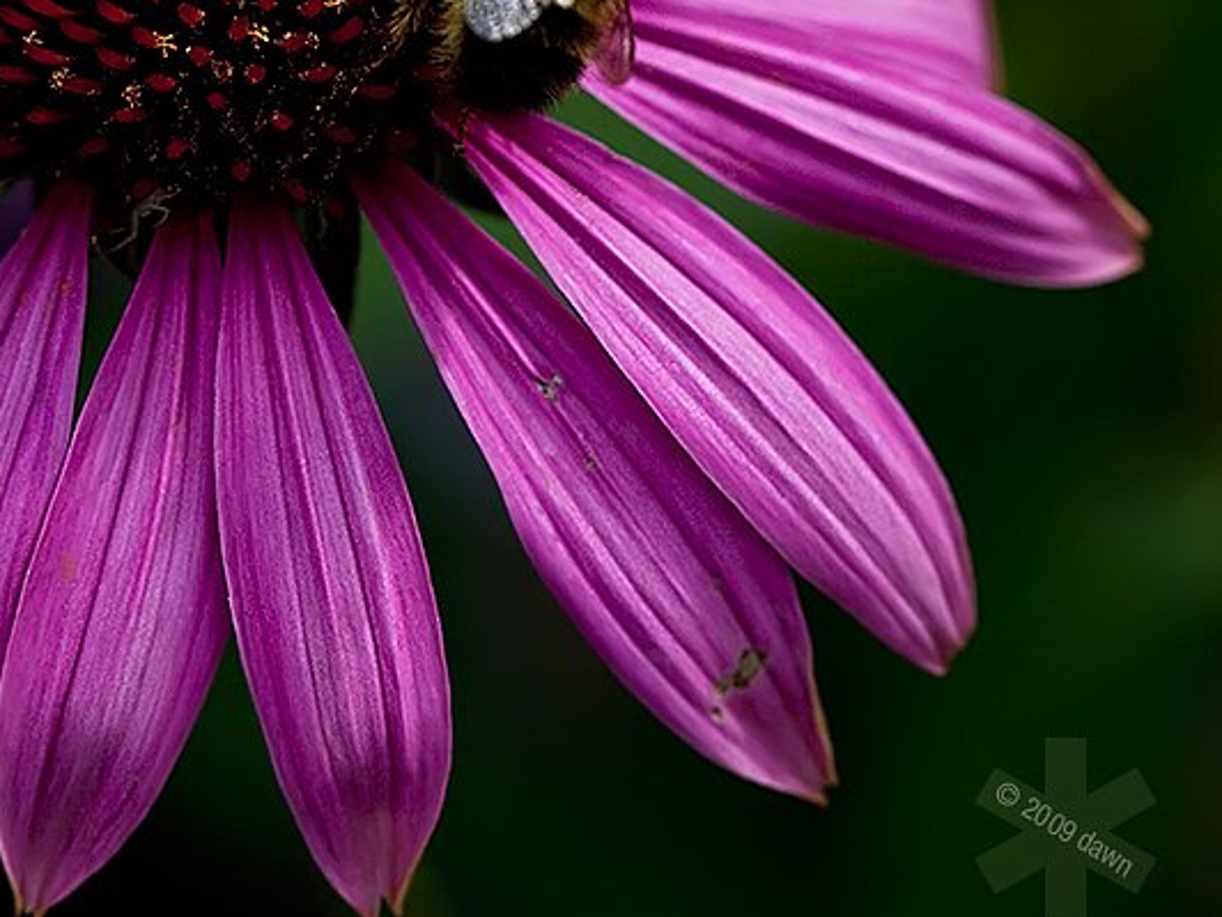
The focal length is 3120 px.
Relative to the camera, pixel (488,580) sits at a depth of 18.5cm.
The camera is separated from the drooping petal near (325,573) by 12.5cm.
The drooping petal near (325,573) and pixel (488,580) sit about 6.1cm from each other.
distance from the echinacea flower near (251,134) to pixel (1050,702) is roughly 6.2cm
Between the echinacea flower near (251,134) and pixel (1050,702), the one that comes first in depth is the echinacea flower near (251,134).
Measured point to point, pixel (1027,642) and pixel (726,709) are 5.1cm apart.
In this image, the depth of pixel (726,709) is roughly 12.4cm.
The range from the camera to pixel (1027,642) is 16.9cm.
